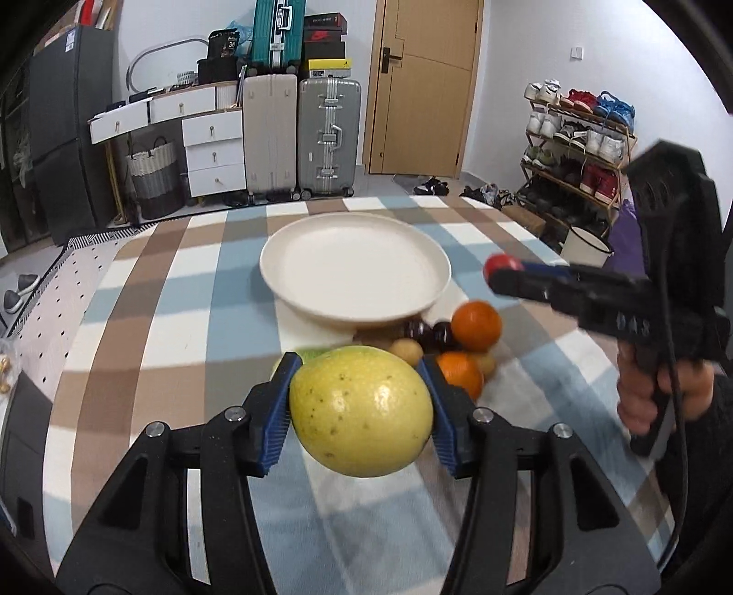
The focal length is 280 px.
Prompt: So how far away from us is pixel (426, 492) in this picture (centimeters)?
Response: 16.2 cm

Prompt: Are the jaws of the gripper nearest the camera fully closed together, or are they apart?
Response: They are apart, open around a yellow fruit held between them.

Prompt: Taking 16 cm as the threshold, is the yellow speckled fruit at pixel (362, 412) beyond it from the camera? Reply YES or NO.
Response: NO

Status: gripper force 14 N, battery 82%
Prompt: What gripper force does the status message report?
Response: 14 N

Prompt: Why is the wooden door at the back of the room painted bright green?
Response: It isn't green; the door is a light tan wood colour.

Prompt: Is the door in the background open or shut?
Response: The door is shut.

